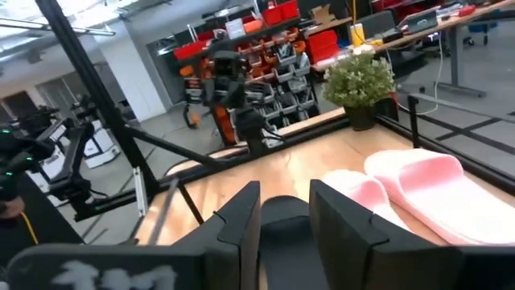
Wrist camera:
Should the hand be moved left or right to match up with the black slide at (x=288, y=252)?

The answer is right.

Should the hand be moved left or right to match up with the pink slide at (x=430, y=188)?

The answer is right.

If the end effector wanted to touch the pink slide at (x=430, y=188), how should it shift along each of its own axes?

It's 24.1 cm right, 13.3 cm down and 23.5 cm forward in the gripper's frame.

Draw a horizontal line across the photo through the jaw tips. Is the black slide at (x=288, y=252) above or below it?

In the photo, the black slide at (x=288, y=252) is below the jaw tips.

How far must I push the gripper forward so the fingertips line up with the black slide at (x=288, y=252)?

Around 18.4 cm to go.

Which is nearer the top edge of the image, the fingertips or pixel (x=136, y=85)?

Pixel (x=136, y=85) is nearer the top of the image than the fingertips.

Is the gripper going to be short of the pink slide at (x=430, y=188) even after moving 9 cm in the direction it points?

yes

